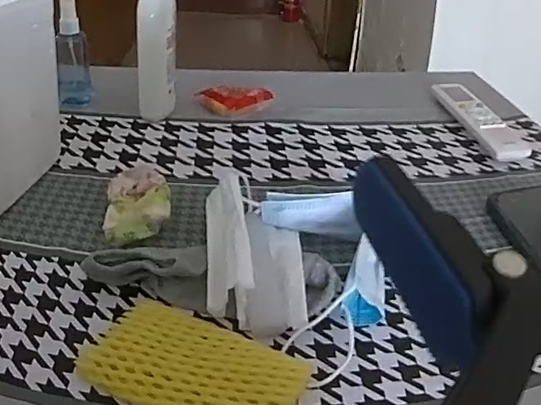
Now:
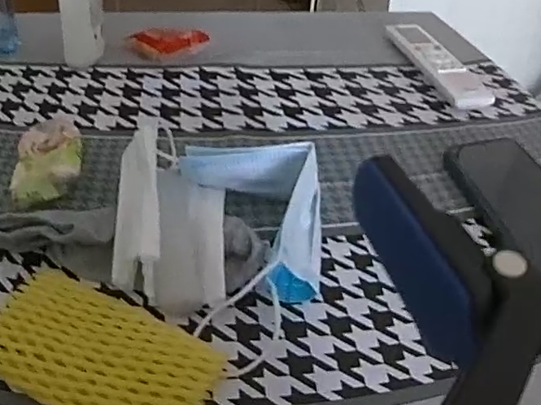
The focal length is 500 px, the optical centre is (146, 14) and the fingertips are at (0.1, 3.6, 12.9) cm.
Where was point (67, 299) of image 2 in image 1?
[167, 323]
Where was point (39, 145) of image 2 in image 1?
[128, 190]
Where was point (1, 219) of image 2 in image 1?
[104, 255]
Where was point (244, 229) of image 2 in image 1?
[322, 264]
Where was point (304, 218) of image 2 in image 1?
[370, 255]
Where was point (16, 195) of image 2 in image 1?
[112, 234]
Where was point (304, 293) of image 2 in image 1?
[372, 318]
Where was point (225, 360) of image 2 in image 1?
[308, 373]
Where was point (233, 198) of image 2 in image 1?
[307, 238]
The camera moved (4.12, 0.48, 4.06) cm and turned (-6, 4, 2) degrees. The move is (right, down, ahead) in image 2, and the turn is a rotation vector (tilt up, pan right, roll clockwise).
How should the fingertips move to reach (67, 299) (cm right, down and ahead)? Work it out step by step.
Same point in image 1: (167, 323)
Lens distortion: too large to triangulate
Depth ≈ 22.2 cm
Right of the camera ≈ -4.1 cm
Down from the camera ≈ 14.5 cm
Offset = (right, down, depth) - fingertips = (-4.1, 14.5, 22.2) - (0.1, 3.6, 12.9) = (-4.2, 10.9, 9.3) cm
Is that point where the fingertips would close? no
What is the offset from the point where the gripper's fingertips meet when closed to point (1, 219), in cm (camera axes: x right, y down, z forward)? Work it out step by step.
Same point in image 1: (104, 255)
Lens distortion: too large to triangulate
Depth ≈ 26.0 cm
Right of the camera ≈ -8.3 cm
Down from the camera ≈ 11.7 cm
Offset = (right, down, depth) - fingertips = (-8.3, 11.7, 26.0) - (0.1, 3.6, 12.9) = (-8.4, 8.1, 13.1) cm
Is that point where the fingertips would close? no
